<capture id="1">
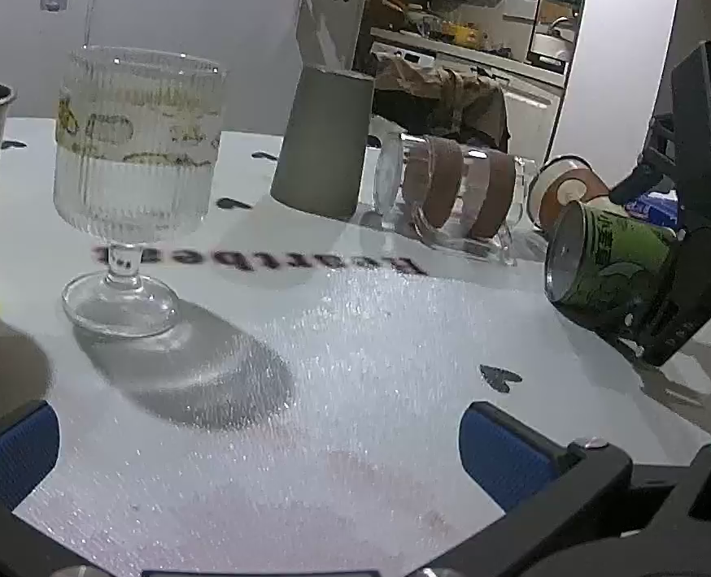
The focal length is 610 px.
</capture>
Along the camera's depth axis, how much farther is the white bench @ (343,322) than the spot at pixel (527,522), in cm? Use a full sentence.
Behind the spot at pixel (527,522), at a greater camera distance, sits the white bench @ (343,322), by 24.7 cm.

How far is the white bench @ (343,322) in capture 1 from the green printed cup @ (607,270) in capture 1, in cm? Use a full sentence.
A straight line from the white bench @ (343,322) in capture 1 to the green printed cup @ (607,270) in capture 1 would be 19.0 cm long.

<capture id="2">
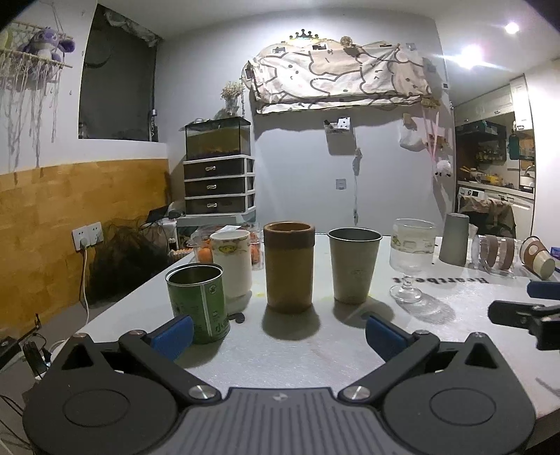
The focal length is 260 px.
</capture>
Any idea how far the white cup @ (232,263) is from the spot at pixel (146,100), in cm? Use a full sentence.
The distance from the white cup @ (232,263) to the spot at pixel (146,100) is 150.2 cm.

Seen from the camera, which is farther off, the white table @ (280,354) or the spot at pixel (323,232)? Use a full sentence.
Of the white table @ (280,354) and the spot at pixel (323,232), the more distant from the viewpoint is the spot at pixel (323,232).

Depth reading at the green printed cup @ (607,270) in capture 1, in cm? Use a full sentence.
The distance from the camera to the green printed cup @ (607,270) in capture 1 is 38.6 cm.

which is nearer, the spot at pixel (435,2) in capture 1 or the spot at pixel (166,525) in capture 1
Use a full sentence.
Of the spot at pixel (435,2) in capture 1 and the spot at pixel (166,525) in capture 1, nearest the camera position is the spot at pixel (166,525) in capture 1.

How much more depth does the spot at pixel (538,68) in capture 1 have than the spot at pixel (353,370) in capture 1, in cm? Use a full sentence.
The distance from the camera to the spot at pixel (538,68) in capture 1 minus the distance to the spot at pixel (353,370) in capture 1 comes out to 191.6 cm.

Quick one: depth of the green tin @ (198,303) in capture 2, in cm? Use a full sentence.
The camera sees the green tin @ (198,303) in capture 2 at a depth of 28.6 cm.

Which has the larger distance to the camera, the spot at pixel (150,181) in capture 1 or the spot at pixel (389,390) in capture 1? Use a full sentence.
Out of the spot at pixel (150,181) in capture 1 and the spot at pixel (389,390) in capture 1, the one further from the camera is the spot at pixel (389,390) in capture 1.

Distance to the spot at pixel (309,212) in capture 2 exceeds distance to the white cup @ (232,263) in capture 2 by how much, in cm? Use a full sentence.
How much farther the spot at pixel (309,212) in capture 2 is than the white cup @ (232,263) in capture 2 from the camera: 99.5 cm.

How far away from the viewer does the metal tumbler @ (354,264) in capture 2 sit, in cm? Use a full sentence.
The camera sees the metal tumbler @ (354,264) in capture 2 at a depth of 35.8 cm.

